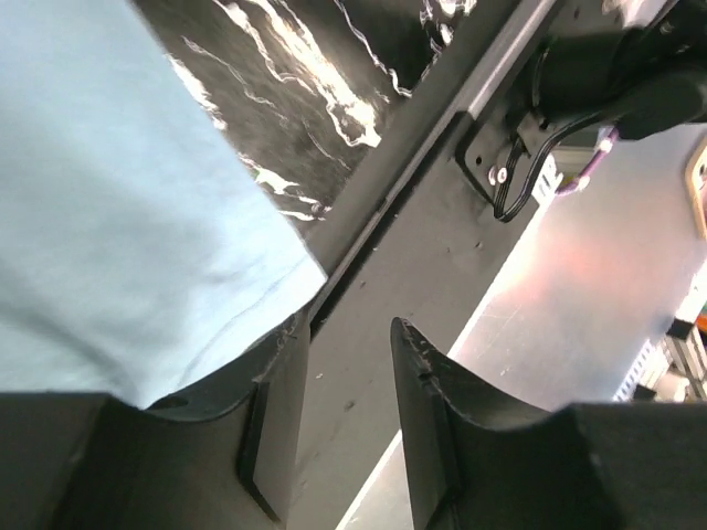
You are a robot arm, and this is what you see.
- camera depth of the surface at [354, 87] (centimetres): 24.8
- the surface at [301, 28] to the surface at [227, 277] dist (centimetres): 13.7
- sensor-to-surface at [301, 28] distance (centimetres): 22.3
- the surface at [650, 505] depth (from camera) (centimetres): 2.9
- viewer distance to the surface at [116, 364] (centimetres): 21.1
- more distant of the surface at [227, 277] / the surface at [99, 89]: surface at [227, 277]
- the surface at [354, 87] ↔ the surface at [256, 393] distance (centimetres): 21.3
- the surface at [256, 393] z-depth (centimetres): 7.9
